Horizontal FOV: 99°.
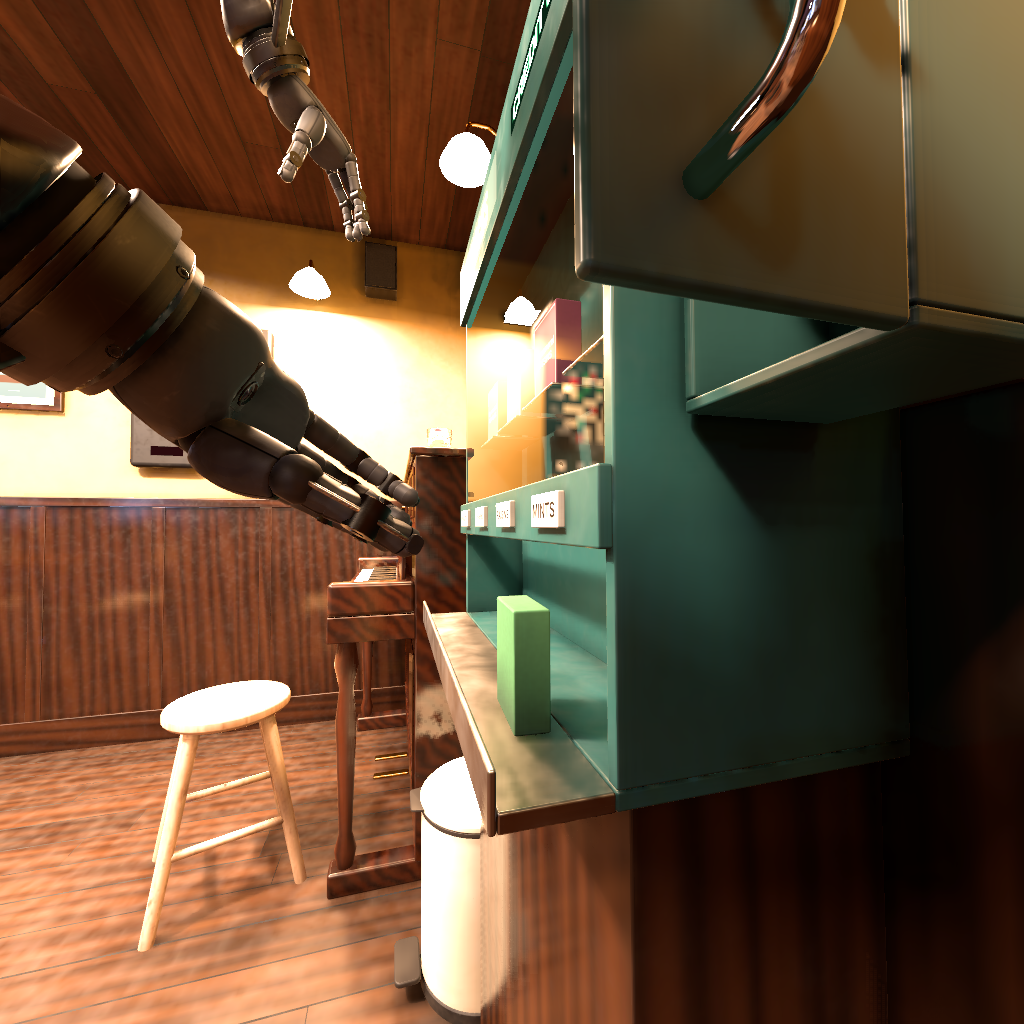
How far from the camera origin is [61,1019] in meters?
0.808

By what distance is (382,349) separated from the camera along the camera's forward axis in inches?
85.84

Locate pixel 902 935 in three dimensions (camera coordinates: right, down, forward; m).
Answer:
(0.293, 0.317, 0.326)

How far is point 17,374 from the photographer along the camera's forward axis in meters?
0.117

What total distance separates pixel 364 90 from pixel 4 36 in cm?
101.8

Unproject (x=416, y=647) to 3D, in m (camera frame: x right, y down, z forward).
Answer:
(-0.248, 0.352, 1.132)

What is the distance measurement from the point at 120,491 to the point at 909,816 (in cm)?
253.9

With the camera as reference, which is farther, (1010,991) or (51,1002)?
(51,1002)

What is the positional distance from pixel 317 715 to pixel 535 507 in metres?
2.148

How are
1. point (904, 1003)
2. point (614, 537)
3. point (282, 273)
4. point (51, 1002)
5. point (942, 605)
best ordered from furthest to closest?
1. point (282, 273)
2. point (51, 1002)
3. point (904, 1003)
4. point (942, 605)
5. point (614, 537)

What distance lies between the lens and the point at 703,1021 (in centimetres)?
28.0

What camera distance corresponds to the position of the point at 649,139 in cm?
11.8

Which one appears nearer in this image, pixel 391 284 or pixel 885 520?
pixel 885 520

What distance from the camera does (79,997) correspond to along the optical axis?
2.776 feet

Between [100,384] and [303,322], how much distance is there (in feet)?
7.608

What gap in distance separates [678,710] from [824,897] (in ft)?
0.665

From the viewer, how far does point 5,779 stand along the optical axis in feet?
5.182

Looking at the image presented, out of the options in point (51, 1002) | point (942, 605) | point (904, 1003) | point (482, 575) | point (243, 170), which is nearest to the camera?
point (942, 605)

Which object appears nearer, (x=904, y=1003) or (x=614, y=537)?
(x=614, y=537)

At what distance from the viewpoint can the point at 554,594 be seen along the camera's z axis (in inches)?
24.67

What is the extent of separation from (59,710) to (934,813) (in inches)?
105.68

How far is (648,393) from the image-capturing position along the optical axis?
26.0cm

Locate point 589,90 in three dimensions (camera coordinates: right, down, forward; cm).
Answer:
(2.0, -11.0, 11.4)
